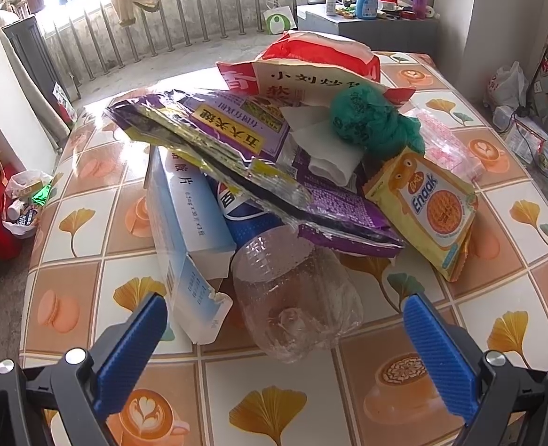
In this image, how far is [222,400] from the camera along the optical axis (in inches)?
6.45

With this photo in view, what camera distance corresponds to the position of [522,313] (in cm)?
16.3

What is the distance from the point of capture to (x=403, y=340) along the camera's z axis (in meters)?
0.17

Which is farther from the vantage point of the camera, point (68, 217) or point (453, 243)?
point (68, 217)

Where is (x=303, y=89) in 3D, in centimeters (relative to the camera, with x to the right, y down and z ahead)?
(2.5, -11.6, 23.2)

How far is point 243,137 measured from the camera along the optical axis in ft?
0.62

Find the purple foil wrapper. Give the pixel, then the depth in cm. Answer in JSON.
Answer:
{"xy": [281, 178], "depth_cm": 13.0}

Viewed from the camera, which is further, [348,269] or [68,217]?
[68,217]

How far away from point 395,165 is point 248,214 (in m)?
0.13

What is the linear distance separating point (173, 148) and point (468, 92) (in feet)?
4.96

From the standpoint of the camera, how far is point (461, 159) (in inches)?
10.18

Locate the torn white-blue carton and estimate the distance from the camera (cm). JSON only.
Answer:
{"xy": [188, 239], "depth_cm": 15.9}

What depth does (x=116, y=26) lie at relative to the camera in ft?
5.11

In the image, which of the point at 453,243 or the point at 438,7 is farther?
the point at 438,7

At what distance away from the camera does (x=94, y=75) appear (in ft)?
5.90

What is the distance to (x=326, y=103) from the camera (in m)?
0.24

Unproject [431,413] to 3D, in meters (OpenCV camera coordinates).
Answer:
(0.102, 0.127, 0.139)

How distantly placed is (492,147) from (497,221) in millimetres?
122

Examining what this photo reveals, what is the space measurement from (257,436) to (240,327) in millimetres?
79
